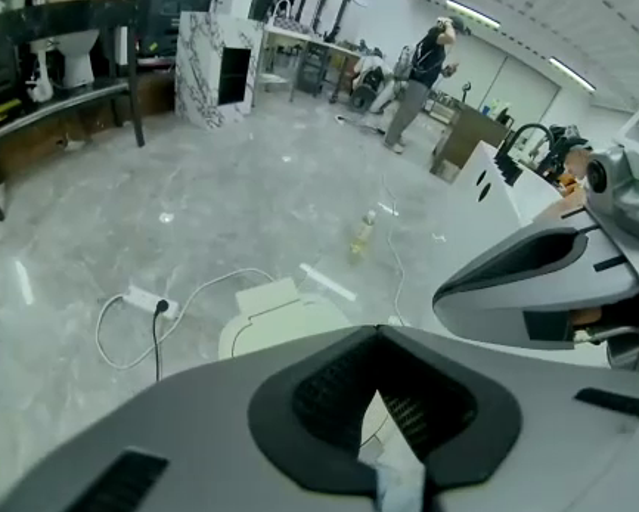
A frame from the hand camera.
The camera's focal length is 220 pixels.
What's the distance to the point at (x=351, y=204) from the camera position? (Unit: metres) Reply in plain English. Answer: I'd say 1.32 meters.
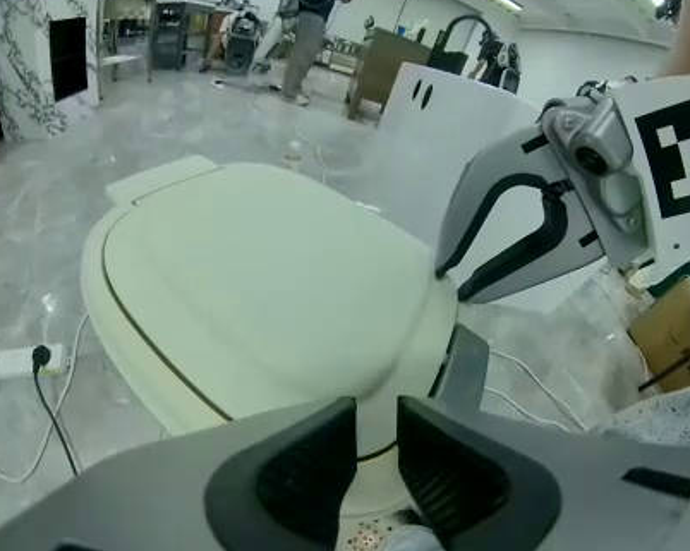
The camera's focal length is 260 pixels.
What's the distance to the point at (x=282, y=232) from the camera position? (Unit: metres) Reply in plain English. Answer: I'd say 0.17 meters.
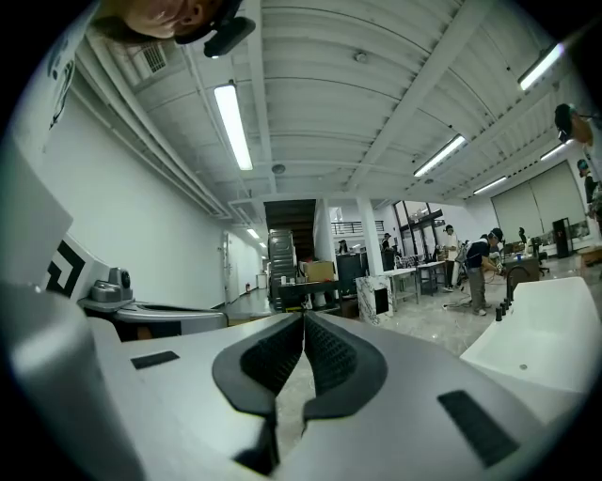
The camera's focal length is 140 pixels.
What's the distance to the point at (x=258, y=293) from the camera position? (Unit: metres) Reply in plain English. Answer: I'd say 4.46 meters.
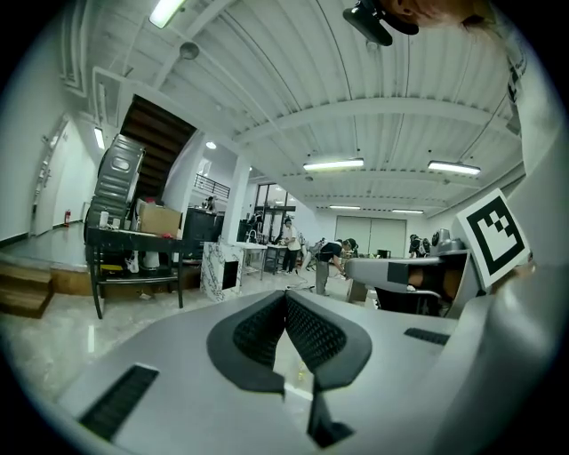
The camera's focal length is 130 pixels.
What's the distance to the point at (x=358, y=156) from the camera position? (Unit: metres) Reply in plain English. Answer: I'd say 2.45 meters.
